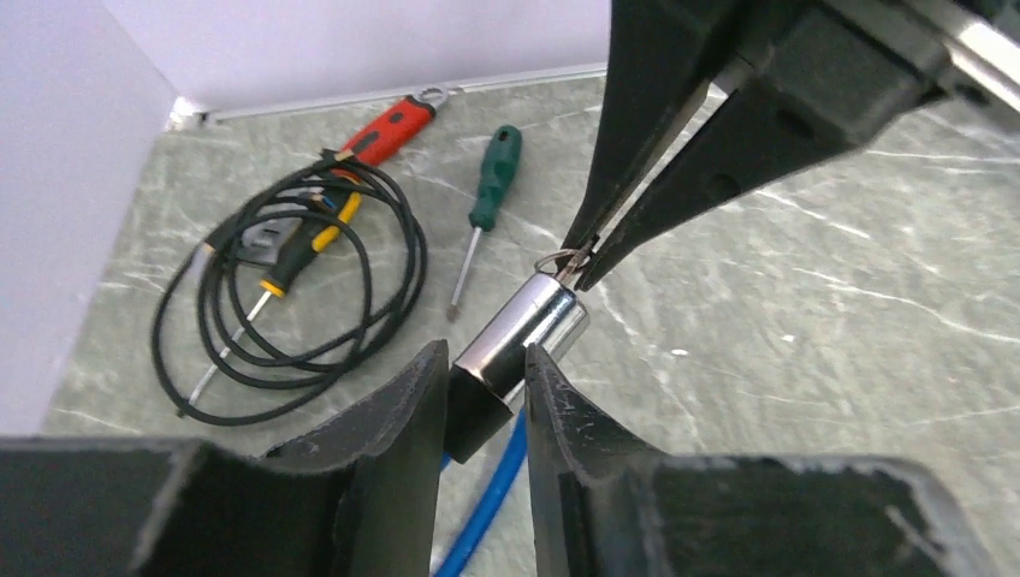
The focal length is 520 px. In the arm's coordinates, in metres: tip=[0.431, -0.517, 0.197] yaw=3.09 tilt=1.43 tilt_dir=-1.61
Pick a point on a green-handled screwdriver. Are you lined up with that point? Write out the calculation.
Green-handled screwdriver: at (500, 159)
Spot straight below the gripper: (487, 353)
Gap right in the image ~ -0.021 m, after correcting for the viewing angle (in raw pixels, the point is right of the landing spot)
Gap up in the image ~ 0.220 m
Image right, in the arm's axes = (cos(yaw), sin(yaw)) = (cos(3.09), sin(3.09)) = (-0.999, 0.052)
Image up, in the arm's axes = (-sin(yaw), cos(yaw)) = (-0.052, -0.999)
Move = gap right * image right + gap up * image up = -0.021 * (-0.999, 0.052) + 0.220 * (-0.052, -0.999) = (0.010, -0.221) m
Target = tip + move = (0.431, -0.517) + (0.010, -0.221) = (0.441, -0.738) m
Distance to move = sqrt(0.010**2 + (-0.221)**2) = 0.221 m
Lined up (within 0.02 m)? 0.221 >= 0.02, so no
